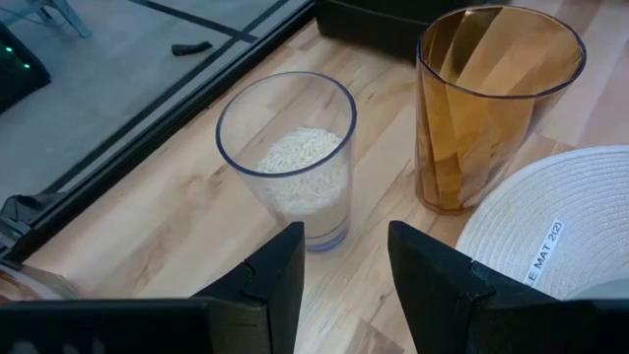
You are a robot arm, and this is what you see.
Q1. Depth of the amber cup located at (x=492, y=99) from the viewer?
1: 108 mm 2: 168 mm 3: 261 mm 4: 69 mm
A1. 2

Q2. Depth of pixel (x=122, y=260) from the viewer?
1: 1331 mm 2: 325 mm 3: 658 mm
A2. 2

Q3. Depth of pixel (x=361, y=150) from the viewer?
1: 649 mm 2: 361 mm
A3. 2

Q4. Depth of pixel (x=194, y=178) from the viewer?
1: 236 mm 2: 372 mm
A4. 2

